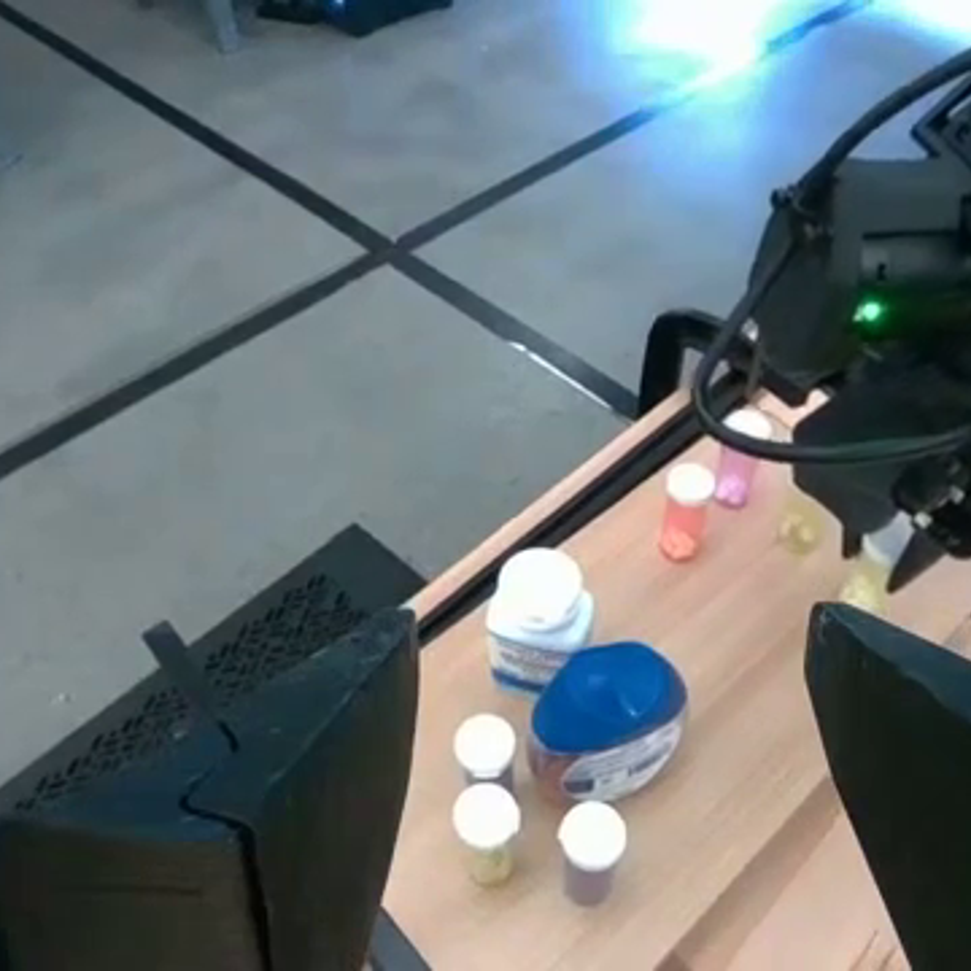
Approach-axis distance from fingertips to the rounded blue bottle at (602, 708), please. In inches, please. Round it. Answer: 9 inches.
